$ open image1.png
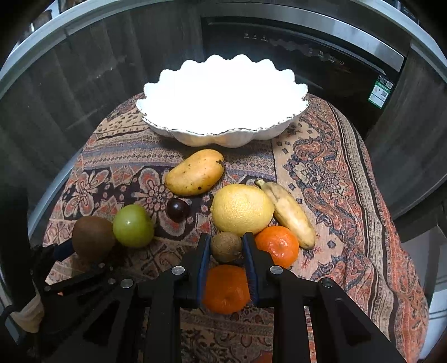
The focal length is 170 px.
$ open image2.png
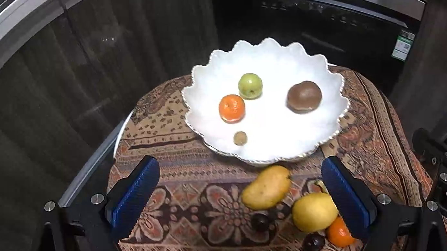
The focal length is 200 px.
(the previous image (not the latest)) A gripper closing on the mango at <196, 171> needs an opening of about 48 millimeters.
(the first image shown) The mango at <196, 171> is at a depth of 194 millimeters.
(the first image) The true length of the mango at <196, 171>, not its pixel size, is 74 millimeters.
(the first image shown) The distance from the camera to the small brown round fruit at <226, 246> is 112 millimeters.
